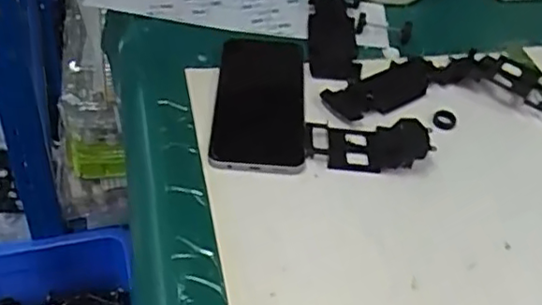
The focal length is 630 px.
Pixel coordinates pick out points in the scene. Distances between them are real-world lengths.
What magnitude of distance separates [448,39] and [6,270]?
0.738 m

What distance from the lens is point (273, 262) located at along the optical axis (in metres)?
0.424

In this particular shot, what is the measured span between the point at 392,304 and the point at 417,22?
323mm

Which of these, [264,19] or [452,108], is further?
[264,19]

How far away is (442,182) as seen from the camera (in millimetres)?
484

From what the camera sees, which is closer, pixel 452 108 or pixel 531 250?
pixel 531 250

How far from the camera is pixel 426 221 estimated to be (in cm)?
46.0

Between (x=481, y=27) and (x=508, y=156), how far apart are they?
189 mm

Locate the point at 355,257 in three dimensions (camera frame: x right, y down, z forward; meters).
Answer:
(0.058, 0.072, 0.432)

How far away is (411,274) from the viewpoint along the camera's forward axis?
424 mm

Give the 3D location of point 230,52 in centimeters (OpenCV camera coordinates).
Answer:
(-3.7, -9.2, 58.1)

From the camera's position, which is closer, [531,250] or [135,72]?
[531,250]

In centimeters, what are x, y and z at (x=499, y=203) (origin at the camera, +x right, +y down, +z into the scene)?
(17.2, 3.8, 47.6)

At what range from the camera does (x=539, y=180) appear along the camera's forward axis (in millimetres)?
500

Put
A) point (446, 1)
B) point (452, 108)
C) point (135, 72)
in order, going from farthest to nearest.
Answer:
1. point (446, 1)
2. point (135, 72)
3. point (452, 108)

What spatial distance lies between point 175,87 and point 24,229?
2.109 ft

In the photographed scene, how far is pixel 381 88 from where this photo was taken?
0.559 meters

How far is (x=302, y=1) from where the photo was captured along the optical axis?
651 mm

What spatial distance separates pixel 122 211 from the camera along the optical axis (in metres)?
0.996

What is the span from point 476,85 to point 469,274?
0.213 metres

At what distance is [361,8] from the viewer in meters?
0.645

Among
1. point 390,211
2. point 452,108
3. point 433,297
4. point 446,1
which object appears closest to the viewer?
point 433,297

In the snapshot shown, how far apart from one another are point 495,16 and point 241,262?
42.2 cm
